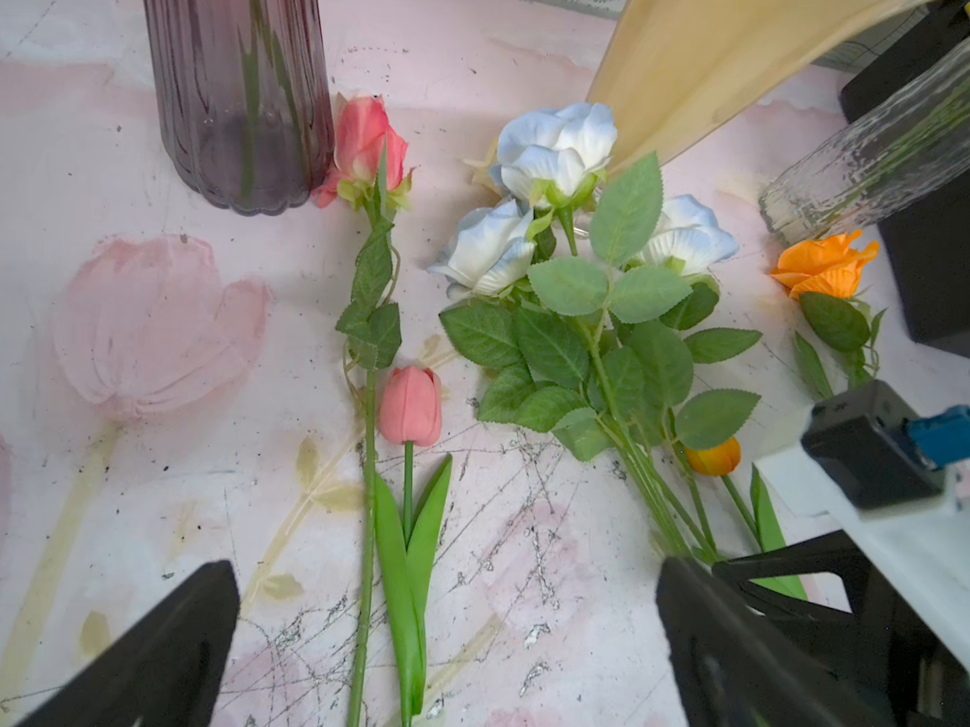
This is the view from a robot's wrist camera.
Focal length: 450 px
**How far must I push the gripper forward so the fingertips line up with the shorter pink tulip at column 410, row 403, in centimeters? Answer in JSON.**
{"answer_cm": 14.5}

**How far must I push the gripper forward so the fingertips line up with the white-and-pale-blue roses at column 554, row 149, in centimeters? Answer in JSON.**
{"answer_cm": 21.2}

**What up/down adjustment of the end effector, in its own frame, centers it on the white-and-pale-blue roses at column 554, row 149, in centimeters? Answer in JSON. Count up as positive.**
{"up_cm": 5.9}

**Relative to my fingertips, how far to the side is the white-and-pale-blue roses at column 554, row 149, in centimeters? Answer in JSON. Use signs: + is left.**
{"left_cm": -6.1}

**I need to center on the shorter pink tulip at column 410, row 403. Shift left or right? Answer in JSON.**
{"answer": "left"}

